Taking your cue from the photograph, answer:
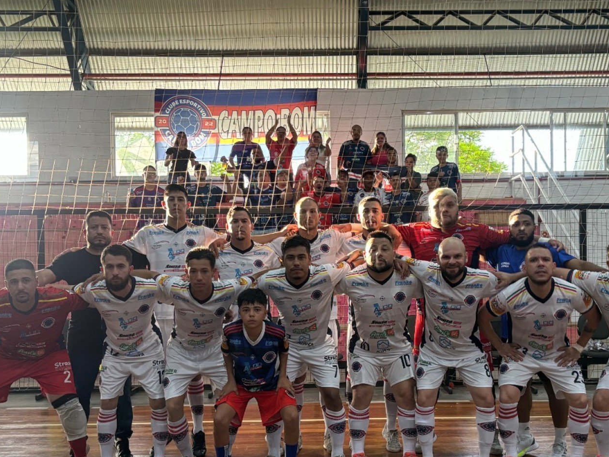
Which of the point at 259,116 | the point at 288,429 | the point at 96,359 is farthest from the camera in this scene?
the point at 259,116

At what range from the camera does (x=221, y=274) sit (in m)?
5.98

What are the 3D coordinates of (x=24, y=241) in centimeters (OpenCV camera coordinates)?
(-472, 23, 1121)

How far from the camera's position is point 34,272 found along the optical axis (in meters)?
5.16

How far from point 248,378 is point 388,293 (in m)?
1.27

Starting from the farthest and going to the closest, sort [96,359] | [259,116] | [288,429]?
[259,116]
[96,359]
[288,429]

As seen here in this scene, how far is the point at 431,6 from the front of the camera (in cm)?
1584

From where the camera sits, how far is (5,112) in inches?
640

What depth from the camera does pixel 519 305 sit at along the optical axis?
16.0 ft

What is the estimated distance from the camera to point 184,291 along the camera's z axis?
512cm

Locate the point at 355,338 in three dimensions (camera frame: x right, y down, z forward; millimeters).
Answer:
(432, 920, 5372)

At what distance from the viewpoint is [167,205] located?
631 cm

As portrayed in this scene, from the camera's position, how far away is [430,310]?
5.14 m

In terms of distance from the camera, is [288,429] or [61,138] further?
[61,138]

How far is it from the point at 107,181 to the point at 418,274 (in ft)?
39.3

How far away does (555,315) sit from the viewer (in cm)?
484

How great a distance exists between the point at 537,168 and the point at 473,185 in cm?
167

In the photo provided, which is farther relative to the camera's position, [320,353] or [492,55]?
[492,55]

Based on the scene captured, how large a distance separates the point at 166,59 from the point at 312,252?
11.5m

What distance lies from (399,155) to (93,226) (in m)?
11.1

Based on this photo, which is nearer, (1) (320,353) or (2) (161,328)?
(1) (320,353)

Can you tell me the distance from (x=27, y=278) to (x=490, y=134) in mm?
13313

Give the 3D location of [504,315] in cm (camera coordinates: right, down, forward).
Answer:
(177, 77, 560)
